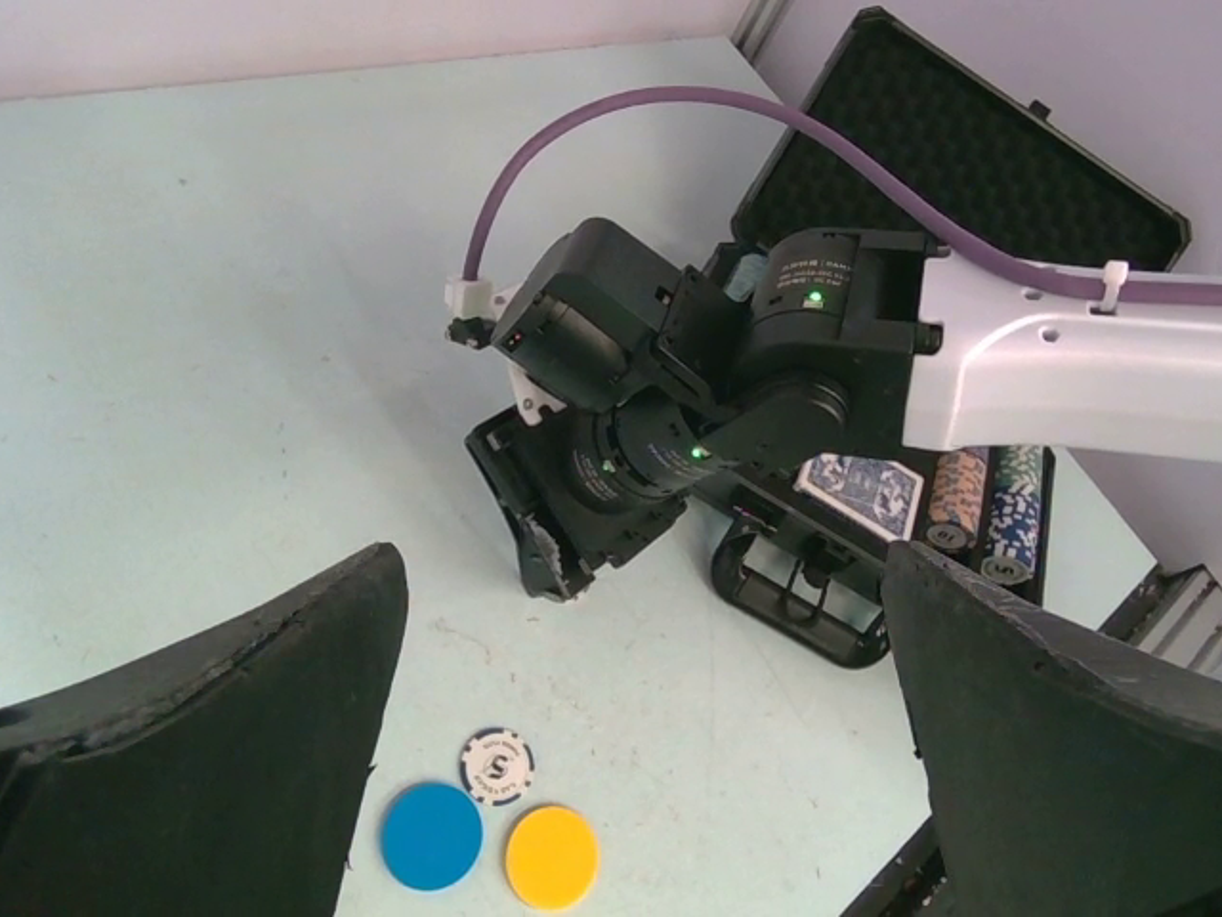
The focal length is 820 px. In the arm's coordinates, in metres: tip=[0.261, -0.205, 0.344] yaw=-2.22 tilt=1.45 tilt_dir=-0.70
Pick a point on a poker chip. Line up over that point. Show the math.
Poker chip: pixel (497, 759)
Going straight down, the gripper lands at: (401, 826)
Gap right in the picture ≈ 0.046 m
Gap up in the picture ≈ 0.037 m
Picture right, in the arm's axes = (cos(yaw), sin(yaw)) = (cos(-2.22), sin(-2.22)) = (-0.605, -0.797)
Picture up, in the arm's axes = (-sin(yaw), cos(yaw)) = (0.797, -0.605)
Move = gap right * picture right + gap up * picture up = 0.046 * (-0.605, -0.797) + 0.037 * (0.797, -0.605) = (0.002, -0.059) m
New position = tip + move = (0.261, -0.205) + (0.002, -0.059) = (0.263, -0.264) m
Length of the move = sqrt(0.002^2 + (-0.059)^2) = 0.059 m
Lined up to begin with (within 0.02 m)? 0.059 >= 0.02, so no
